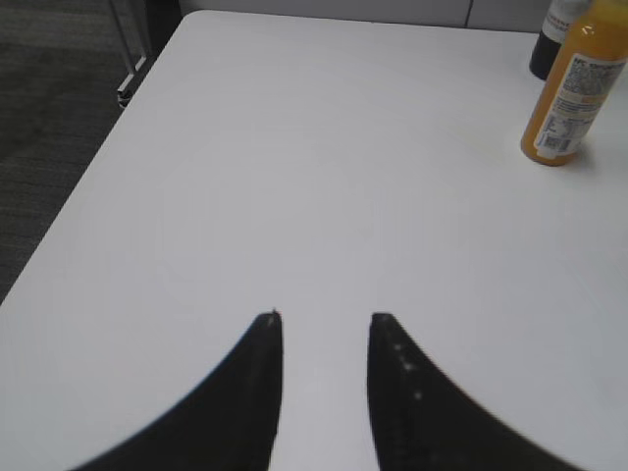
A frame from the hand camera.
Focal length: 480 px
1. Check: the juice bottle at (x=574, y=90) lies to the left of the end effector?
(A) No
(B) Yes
A
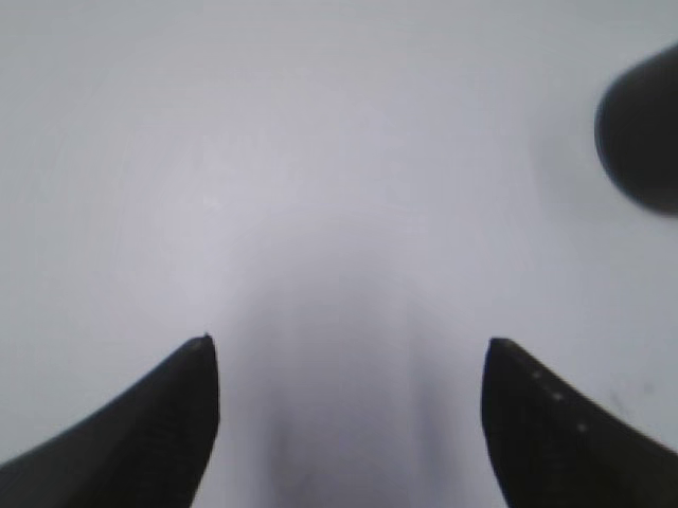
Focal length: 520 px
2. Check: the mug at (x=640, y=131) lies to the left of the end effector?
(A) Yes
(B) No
B
